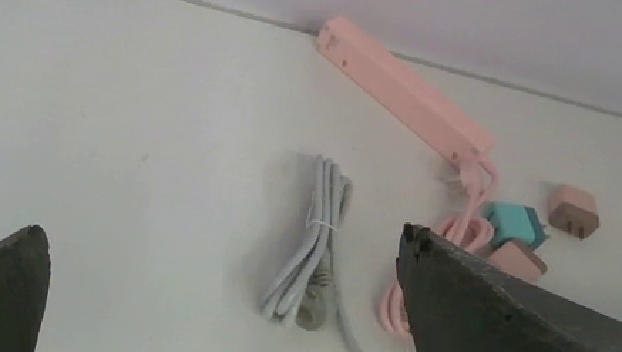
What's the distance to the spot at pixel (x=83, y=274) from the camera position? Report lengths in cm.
44.1cm
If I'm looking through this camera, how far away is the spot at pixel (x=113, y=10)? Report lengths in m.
0.644m
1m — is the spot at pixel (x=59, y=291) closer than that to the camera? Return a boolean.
true
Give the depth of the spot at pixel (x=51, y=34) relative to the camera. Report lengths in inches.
23.1in
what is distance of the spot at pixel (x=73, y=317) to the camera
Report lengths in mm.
419mm
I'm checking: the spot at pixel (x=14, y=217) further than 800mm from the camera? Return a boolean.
false
